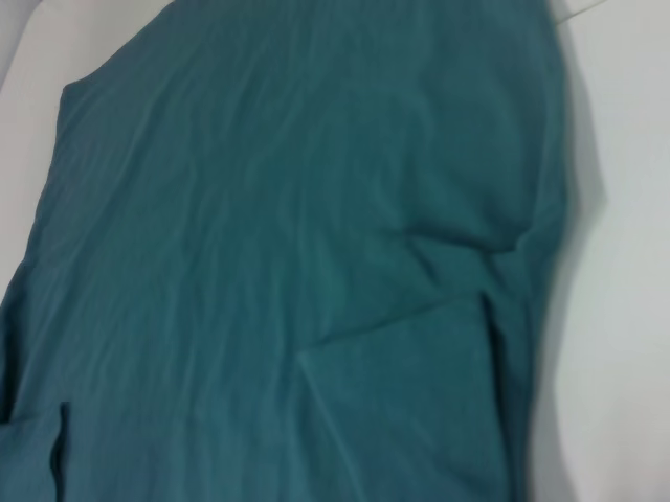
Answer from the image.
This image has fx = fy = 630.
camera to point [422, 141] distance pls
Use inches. From the lens, point [422, 141] is about 13.1 in away.
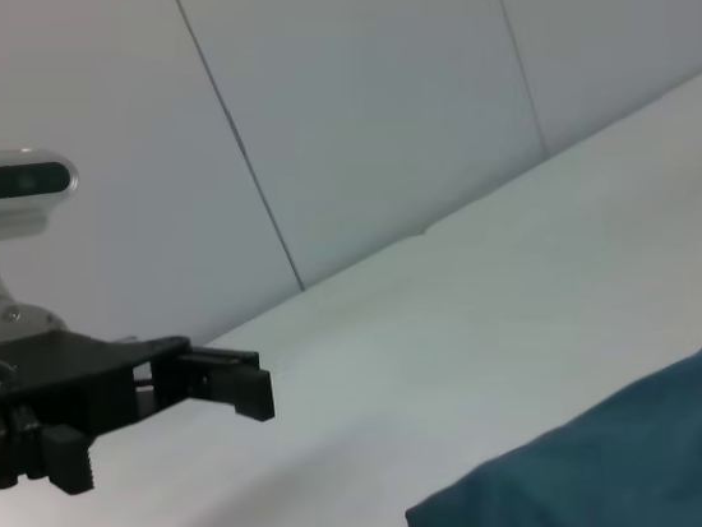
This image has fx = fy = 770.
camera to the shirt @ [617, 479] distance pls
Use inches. From the lens, the shirt @ [617, 479] is about 16.2 in away.
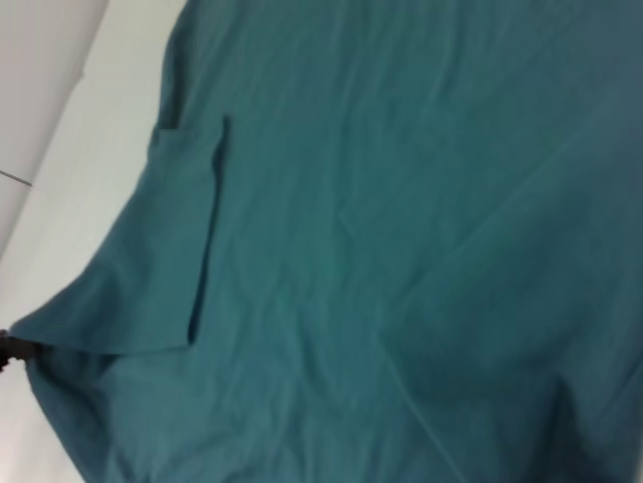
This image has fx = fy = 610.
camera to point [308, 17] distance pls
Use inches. From the lens, point [308, 17] is about 17.8 in away.
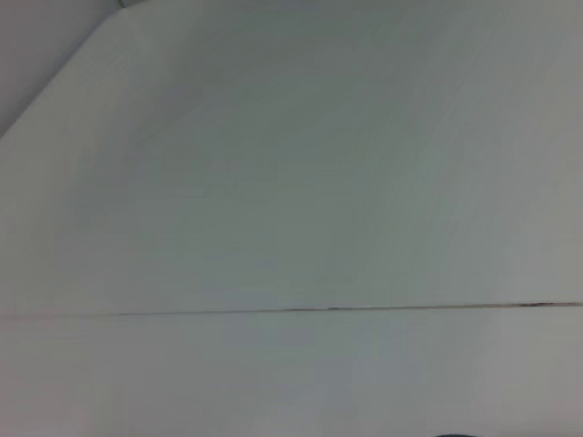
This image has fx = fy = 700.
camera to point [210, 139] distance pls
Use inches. From the lens, point [210, 139] is about 25.1 in away.
